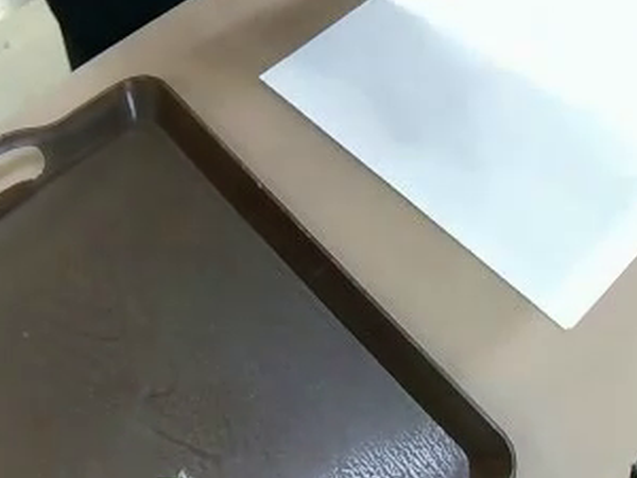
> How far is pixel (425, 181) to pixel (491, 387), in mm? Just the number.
157
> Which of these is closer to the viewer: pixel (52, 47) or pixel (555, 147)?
pixel (555, 147)
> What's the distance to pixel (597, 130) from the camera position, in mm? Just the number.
573
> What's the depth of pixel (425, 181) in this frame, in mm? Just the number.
546
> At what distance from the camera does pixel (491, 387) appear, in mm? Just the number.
477
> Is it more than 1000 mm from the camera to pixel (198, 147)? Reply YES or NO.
NO
